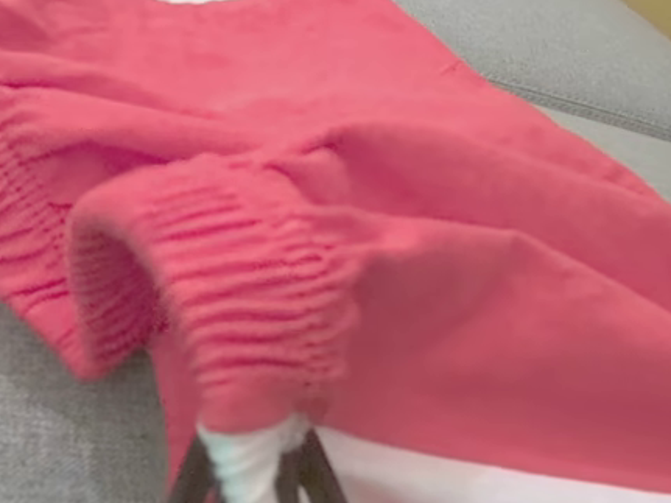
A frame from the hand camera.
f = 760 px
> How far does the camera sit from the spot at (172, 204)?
The camera is 0.095 meters from the spot at (172, 204).
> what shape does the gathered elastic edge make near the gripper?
a curved arch, like an open loop
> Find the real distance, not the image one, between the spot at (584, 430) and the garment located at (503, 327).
It comes to 0.028 meters.
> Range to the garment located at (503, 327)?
Estimated at 0.134 meters.
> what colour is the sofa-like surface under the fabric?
It's grey.
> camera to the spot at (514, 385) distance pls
The depth is 0.136 meters.
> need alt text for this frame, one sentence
A pinkish-red garment with a gathered elastic edge and a white stripe lies on a grey upholstered surface, with dark gripper tips at the bottom.
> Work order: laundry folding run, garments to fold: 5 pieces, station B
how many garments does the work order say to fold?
5 pieces
